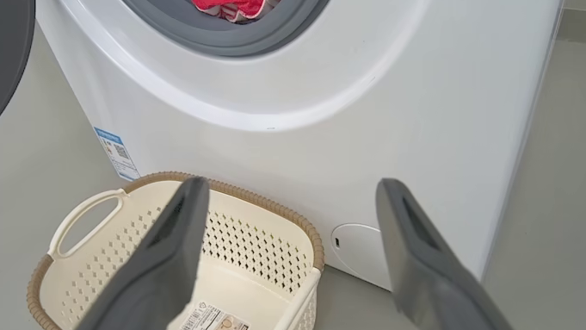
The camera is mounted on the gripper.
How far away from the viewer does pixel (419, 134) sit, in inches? 13.8 in
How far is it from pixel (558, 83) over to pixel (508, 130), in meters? 0.620 m
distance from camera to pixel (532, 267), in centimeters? 55.0 cm
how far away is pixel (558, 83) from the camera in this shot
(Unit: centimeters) 80.3 cm
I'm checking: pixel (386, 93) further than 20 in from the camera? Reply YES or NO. NO
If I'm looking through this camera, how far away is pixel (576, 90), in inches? 30.8 in
